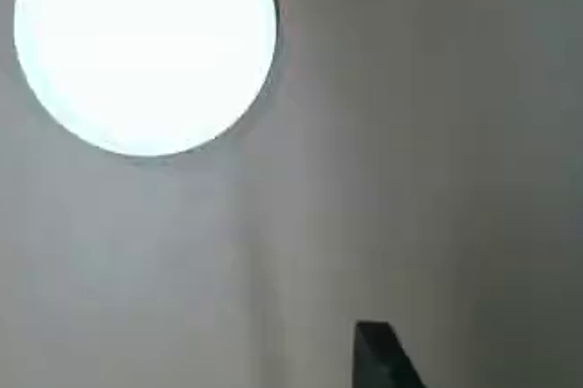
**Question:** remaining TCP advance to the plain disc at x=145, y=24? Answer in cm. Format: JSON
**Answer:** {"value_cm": 35.7}

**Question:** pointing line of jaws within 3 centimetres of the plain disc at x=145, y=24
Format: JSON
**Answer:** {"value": false}

